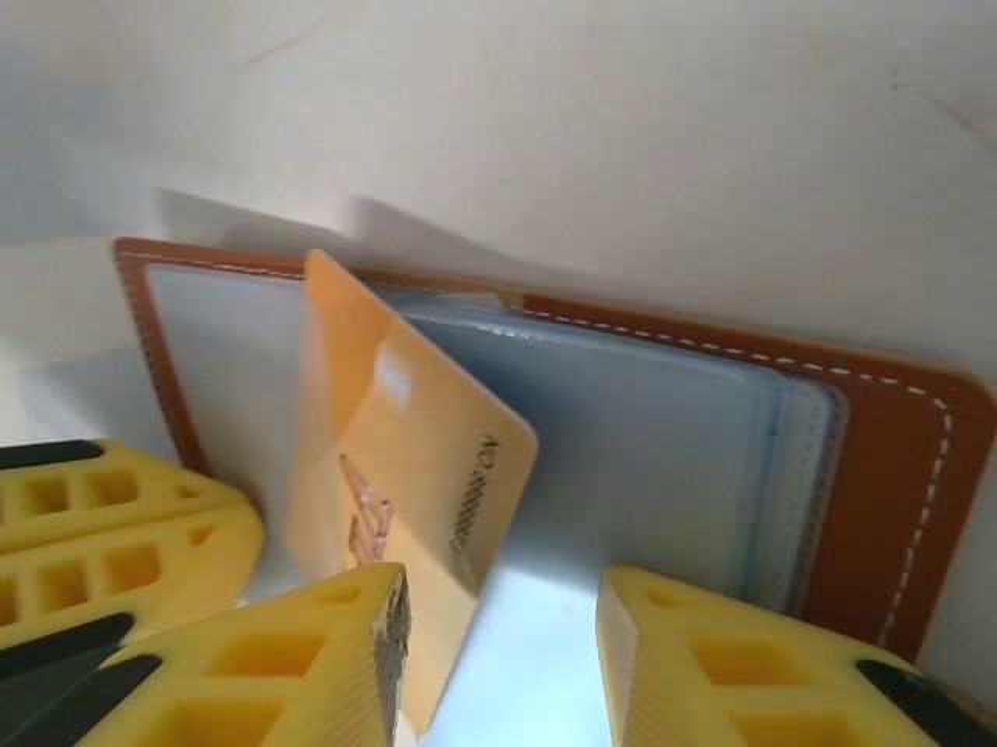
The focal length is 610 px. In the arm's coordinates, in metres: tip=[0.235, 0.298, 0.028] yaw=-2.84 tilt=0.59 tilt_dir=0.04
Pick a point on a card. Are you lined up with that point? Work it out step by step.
Card: at (405, 467)
Going straight down, the gripper lands at: (539, 556)
Error right in the image ≈ -0.020 m
Error up in the image ≈ 0.014 m
Image right, in the arm's axes = (cos(yaw), sin(yaw)) = (cos(-2.84), sin(-2.84)) = (-0.955, -0.297)
Image up, in the arm's axes = (-sin(yaw), cos(yaw)) = (0.297, -0.955)
Move = error right × image right + error up × image up = -0.020 × (-0.955, -0.297) + 0.014 × (0.297, -0.955) = (0.023, -0.007) m
Goal = tip + move = (0.235, 0.298) + (0.023, -0.007) = (0.258, 0.291) m
Length of the move = √(0.023² + (-0.007)²) = 0.024 m
Lined up (within 0.02 m)? 0.024 ≥ 0.02, so no
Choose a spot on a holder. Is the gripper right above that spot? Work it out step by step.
Holder: at (904, 467)
Going straight down, the gripper lands at: (539, 556)
Error right in the image ≈ 0.048 m
Error up in the image ≈ 0.028 m
Image right, in the arm's axes = (cos(yaw), sin(yaw)) = (cos(-2.84), sin(-2.84)) = (-0.955, -0.297)
Image up, in the arm's axes = (-sin(yaw), cos(yaw)) = (0.297, -0.955)
Move = error right × image right + error up × image up = 0.048 × (-0.955, -0.297) + 0.028 × (0.297, -0.955) = (-0.038, -0.041) m
Goal = tip + move = (0.235, 0.298) + (-0.038, -0.041) = (0.197, 0.257) m
Length of the move = √((-0.038)² + (-0.041)²) = 0.056 m
Lined up (within 0.02 m)? 0.056 ≥ 0.02, so no
